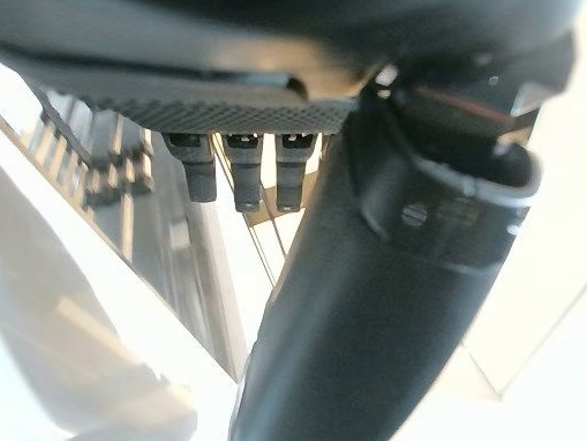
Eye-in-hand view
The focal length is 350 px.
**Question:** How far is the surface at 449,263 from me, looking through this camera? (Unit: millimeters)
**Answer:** Roughly 55 millimeters from the viewpoint.

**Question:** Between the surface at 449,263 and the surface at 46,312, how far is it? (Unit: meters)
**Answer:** Around 0.102 meters.

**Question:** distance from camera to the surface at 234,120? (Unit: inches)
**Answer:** Around 3.0 inches.

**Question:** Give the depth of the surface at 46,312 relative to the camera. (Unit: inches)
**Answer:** Approximately 3.7 inches.

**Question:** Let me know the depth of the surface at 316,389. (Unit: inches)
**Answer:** About 2.6 inches from the camera.

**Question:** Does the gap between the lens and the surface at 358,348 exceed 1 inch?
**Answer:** yes

